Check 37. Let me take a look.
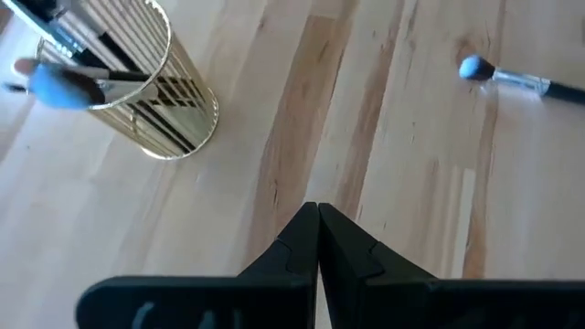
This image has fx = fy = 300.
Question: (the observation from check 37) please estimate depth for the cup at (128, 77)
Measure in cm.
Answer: 19.0cm

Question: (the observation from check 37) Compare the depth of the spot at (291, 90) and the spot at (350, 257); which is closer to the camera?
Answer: the spot at (350, 257)

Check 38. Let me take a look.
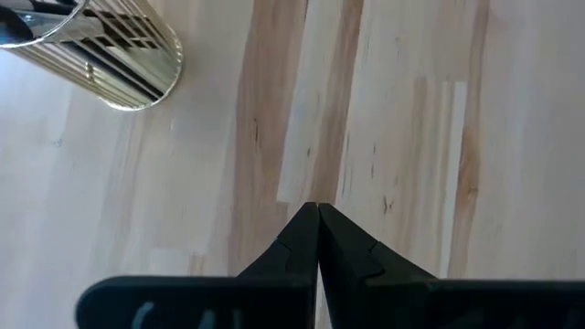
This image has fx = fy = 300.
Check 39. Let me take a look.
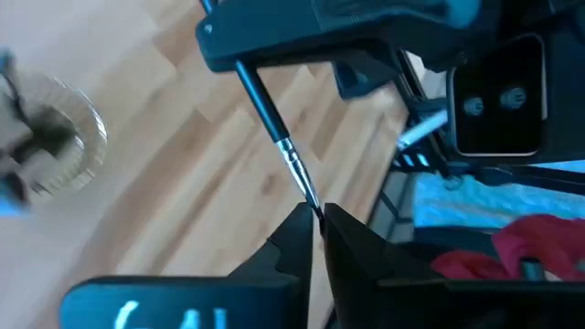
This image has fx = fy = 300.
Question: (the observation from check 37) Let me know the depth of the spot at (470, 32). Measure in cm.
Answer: 28.0cm

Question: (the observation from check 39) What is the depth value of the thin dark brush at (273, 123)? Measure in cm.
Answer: 10.0cm

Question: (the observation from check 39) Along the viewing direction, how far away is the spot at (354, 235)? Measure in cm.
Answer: 7.9cm

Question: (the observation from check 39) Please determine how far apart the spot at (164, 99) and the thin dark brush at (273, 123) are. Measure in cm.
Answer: 28.2cm

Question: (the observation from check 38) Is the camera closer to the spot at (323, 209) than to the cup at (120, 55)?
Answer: yes

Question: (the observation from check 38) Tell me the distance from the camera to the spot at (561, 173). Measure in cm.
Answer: 22.1cm

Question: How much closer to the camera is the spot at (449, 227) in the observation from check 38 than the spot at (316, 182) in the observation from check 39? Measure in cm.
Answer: 29.3cm

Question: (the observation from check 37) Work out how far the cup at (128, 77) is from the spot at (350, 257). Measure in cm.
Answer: 19.0cm

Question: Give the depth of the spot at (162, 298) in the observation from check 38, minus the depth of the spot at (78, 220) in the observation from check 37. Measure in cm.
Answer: -21.3cm

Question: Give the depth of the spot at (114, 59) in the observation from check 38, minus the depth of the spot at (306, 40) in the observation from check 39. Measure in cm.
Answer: 8.5cm

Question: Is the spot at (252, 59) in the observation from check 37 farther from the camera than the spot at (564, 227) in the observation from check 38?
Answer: yes

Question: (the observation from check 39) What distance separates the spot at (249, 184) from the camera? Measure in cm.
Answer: 41.7cm

